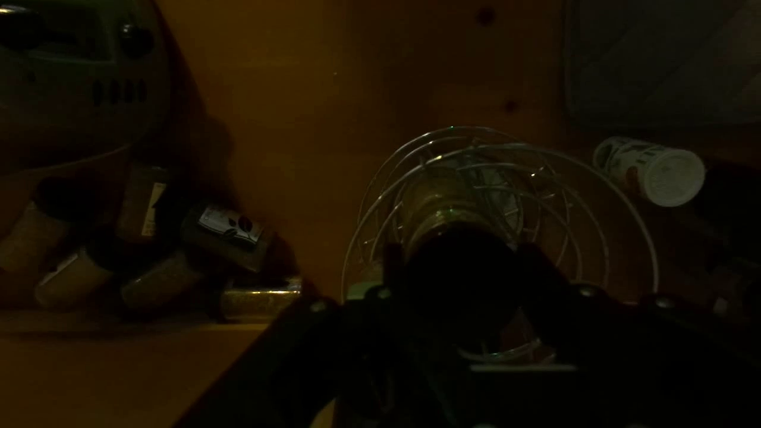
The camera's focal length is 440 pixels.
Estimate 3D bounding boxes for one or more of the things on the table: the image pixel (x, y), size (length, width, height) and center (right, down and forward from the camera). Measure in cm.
- white plastic container: [663, 176]; [4.2, 3.9, 9.2]; [20.7, -4.0, 35.1] cm

